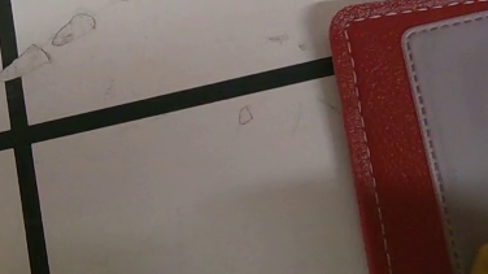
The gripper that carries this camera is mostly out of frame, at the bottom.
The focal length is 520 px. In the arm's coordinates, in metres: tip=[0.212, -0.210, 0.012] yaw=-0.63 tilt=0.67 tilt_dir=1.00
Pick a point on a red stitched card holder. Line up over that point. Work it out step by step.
Red stitched card holder: at (483, 104)
Spot straight below the gripper: (221, 262)
Offset right in the image ≈ 0.052 m
Offset up in the image ≈ 0.031 m
Image right, in the arm's axes = (cos(yaw), sin(yaw)) = (cos(-0.63), sin(-0.63)) = (0.808, -0.589)
Image up, in the arm's axes = (-sin(yaw), cos(yaw)) = (0.589, 0.808)
Move = offset right * image right + offset up * image up = 0.052 * (0.808, -0.589) + 0.031 * (0.589, 0.808) = (0.060, -0.006) m
Target = tip + move = (0.212, -0.210) + (0.060, -0.006) = (0.272, -0.216) m
Distance to move = sqrt(0.060^2 + (-0.006)^2) = 0.060 m
Lined up already (within 0.02 m)? 0.060 >= 0.02, so no
